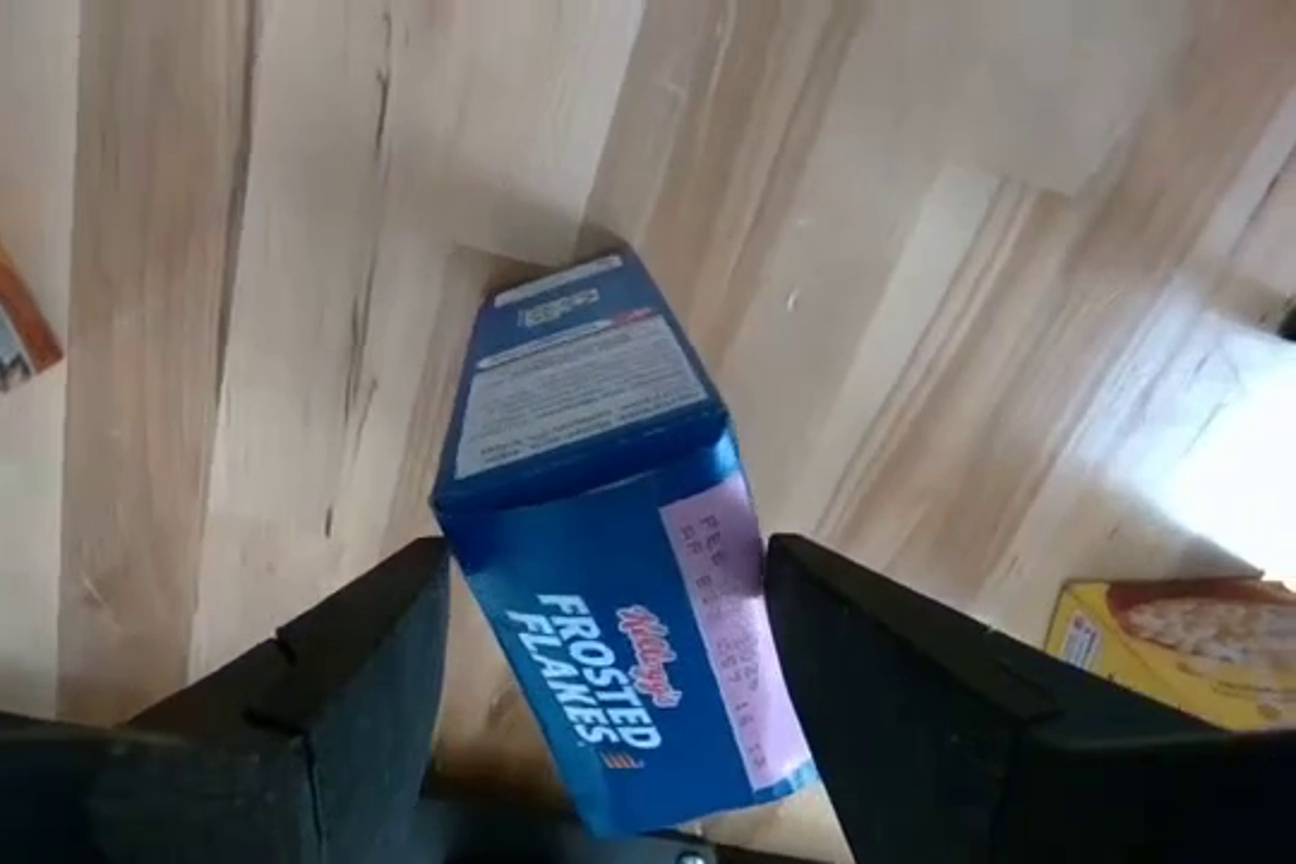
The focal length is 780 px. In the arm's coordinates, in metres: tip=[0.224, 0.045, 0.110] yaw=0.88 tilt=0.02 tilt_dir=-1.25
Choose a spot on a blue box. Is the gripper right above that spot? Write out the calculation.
Blue box: pixel (591, 433)
Where the gripper would land: (618, 564)
Error right in the picture ≈ -0.004 m
Error up in the picture ≈ 0.019 m
Picture right, in the arm's axes = (cos(yaw), sin(yaw)) = (cos(0.88), sin(0.88)) = (0.637, 0.771)
Picture up, in the arm's axes = (-sin(yaw), cos(yaw)) = (-0.771, 0.637)
Move = error right · picture right + error up · picture up = -0.004 · (0.637, 0.771) + 0.019 · (-0.771, 0.637) = (-0.017, 0.009) m
New position = tip + move = (0.224, 0.045) + (-0.017, 0.009) = (0.207, 0.054) m
Length of the move = √((-0.017)² + 0.009²) = 0.019 m
Lined up (within 0.02 m)? 0.019 < 0.02, so yes
